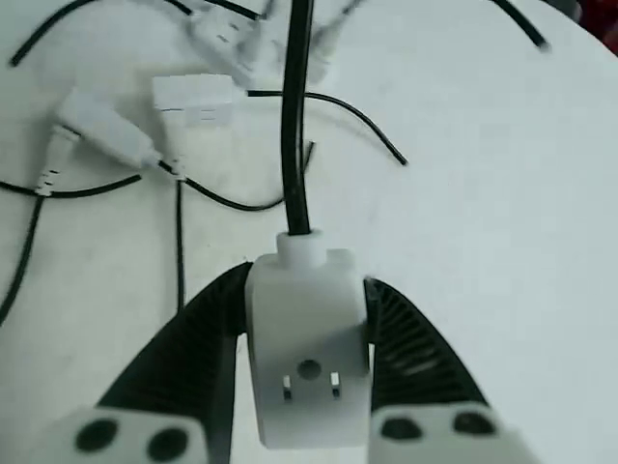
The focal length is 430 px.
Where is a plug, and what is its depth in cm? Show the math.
Pixel: (303, 290)
Edges: (249, 343), (364, 337)
Apparent span = sqrt((364 - 249)**2 + (343 - 337)**2) = 115 px
Physical span ~ 3.1 cm
Distance = focal length * physical span / apparent span = 430 * 3.1 / 115 = 11.6 cm
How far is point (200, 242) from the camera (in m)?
0.266
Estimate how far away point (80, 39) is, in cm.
26.8
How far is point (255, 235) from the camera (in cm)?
27.6
